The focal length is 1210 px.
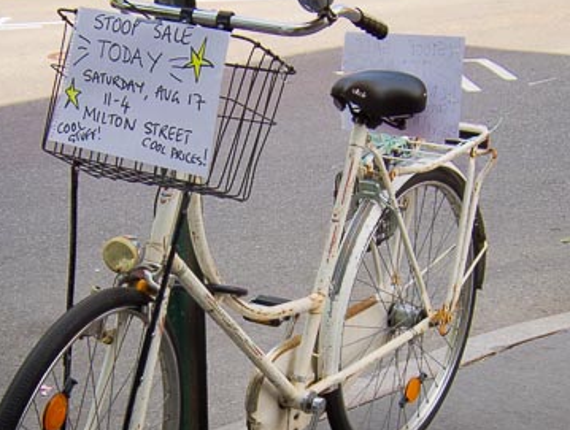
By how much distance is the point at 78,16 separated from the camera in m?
2.87

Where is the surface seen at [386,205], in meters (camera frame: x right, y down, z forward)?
(0.31, -0.03, 3.64)

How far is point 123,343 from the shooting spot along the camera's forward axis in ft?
9.48

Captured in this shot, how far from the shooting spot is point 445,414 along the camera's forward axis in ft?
14.2

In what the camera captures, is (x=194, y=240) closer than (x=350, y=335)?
Yes

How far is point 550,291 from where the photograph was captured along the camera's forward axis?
583cm

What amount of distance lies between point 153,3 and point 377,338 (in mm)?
1405

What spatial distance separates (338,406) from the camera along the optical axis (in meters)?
3.63

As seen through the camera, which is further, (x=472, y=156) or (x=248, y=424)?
(x=472, y=156)

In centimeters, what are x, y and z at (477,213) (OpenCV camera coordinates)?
(67, -1, 419)

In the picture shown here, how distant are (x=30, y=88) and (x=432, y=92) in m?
7.43

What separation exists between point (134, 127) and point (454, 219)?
1.71m

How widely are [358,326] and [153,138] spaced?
3.86ft

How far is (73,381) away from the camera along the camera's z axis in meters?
2.74

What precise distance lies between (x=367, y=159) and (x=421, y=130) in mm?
381

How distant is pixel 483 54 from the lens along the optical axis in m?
12.3

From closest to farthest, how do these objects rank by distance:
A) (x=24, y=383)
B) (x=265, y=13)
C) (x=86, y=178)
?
(x=24, y=383), (x=86, y=178), (x=265, y=13)

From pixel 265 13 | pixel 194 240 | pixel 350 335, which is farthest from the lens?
pixel 265 13

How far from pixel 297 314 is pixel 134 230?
3355 millimetres

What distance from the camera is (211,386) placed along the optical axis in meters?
4.74

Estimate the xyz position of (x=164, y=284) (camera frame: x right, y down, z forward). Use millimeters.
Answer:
(-279, 162, 2800)

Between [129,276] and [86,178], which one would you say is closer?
[129,276]

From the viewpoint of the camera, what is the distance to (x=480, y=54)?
12.3m
